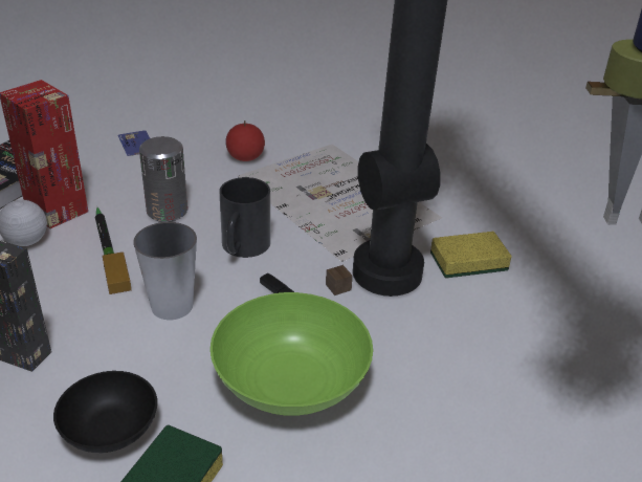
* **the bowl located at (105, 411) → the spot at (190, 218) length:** 40.9 centimetres
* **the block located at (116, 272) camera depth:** 106.2 centimetres
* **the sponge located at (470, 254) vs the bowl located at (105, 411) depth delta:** 23.5 centimetres
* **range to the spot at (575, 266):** 114.6 centimetres
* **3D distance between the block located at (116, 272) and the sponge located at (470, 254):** 51.0 centimetres
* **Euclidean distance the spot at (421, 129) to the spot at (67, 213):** 58.4 centimetres
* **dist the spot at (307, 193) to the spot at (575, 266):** 44.6 centimetres
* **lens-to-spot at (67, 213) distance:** 118.5 centimetres
